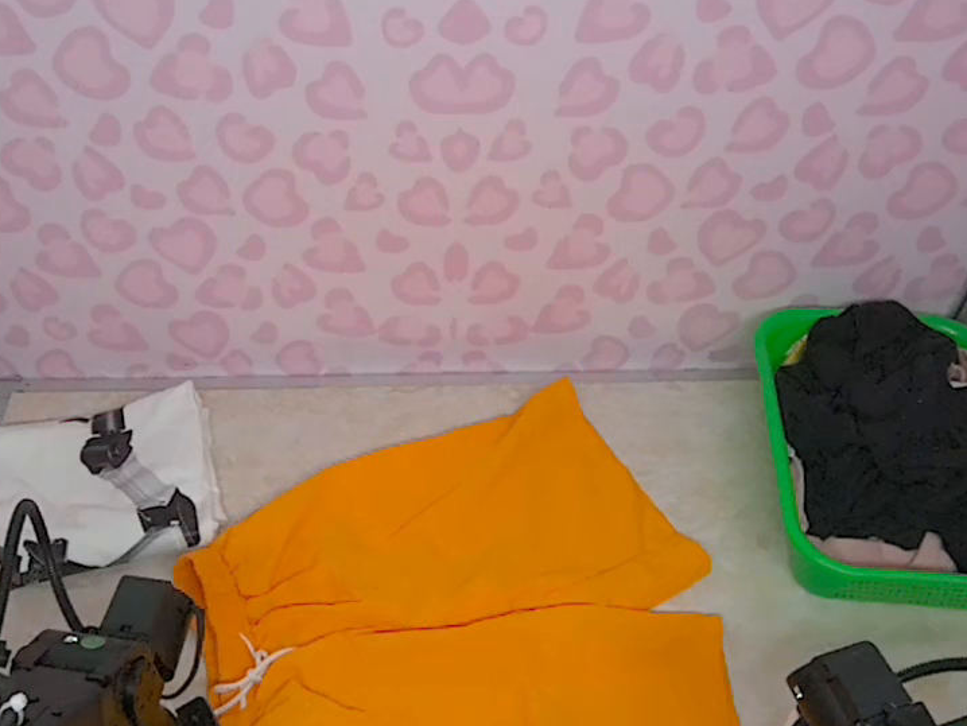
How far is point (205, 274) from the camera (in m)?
1.147
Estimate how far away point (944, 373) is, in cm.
105.7
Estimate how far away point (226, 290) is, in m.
1.160
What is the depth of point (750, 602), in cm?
103.7
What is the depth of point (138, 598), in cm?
72.6
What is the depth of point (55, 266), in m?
1.138
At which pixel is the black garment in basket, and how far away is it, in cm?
(893, 450), 102.0 cm
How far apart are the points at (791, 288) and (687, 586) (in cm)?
39.3
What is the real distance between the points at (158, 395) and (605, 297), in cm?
53.3
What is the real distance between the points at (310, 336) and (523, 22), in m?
0.442
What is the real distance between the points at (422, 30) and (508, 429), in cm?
43.4
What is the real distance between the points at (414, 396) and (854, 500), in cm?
50.2
